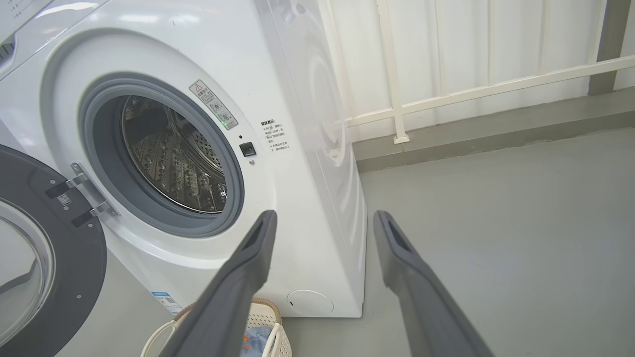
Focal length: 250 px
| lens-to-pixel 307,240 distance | 0.408 meters |
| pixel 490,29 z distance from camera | 0.803 meters |
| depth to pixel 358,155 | 1.032 meters |
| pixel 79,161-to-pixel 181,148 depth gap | 0.285 meters |
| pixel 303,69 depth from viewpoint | 0.383 meters |
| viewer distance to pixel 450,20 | 0.826 meters |
